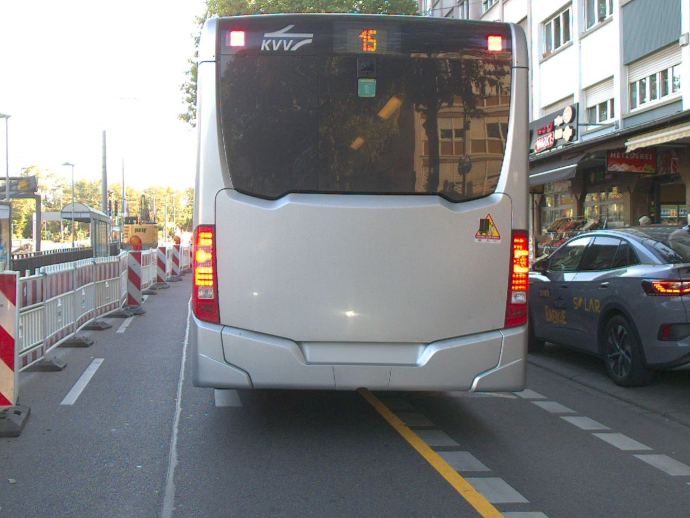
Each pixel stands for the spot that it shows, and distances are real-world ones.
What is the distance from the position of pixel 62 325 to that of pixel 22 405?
3.98 meters

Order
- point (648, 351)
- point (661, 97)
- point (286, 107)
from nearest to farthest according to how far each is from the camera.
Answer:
point (286, 107) < point (648, 351) < point (661, 97)

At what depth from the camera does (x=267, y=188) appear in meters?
6.24

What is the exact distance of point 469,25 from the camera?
6.39m

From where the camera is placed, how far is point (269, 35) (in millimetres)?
6166

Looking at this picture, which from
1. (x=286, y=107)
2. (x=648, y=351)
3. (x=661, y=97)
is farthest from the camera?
(x=661, y=97)

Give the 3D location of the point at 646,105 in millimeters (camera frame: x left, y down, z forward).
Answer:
(-7613, -3712, 22499)

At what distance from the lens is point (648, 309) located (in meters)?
8.87

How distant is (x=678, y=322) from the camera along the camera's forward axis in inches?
338

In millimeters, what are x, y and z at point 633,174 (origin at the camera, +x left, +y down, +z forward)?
(-7525, -2121, 23324)

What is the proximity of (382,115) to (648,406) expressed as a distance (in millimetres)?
4005

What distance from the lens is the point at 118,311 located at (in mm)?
16145

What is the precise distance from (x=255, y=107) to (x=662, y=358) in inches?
195

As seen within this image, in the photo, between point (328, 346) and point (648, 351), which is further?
point (648, 351)

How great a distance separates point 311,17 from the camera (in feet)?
20.5

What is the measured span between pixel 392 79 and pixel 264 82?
946 mm

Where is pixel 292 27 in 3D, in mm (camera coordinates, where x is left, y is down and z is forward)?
(378, -1599, 6249)

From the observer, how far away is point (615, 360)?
9.59 m

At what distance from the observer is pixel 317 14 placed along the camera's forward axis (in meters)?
6.25

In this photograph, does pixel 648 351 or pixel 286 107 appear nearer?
pixel 286 107

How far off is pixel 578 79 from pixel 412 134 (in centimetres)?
2214

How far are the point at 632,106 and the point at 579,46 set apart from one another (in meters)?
4.23
